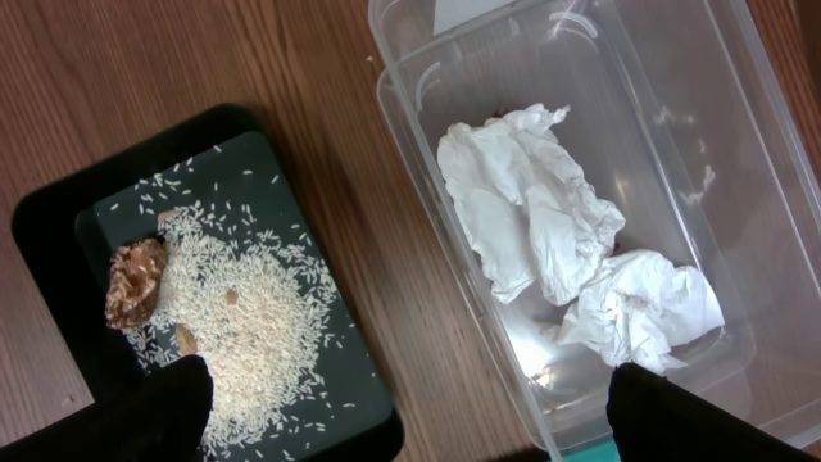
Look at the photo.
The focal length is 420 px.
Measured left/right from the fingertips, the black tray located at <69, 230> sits 259 millimetres to the left.
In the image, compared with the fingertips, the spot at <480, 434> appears lower.
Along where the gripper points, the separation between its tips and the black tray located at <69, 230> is 209 millimetres.
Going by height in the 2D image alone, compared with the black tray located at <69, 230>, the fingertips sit lower.
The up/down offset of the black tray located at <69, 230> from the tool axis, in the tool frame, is 64 millimetres down.
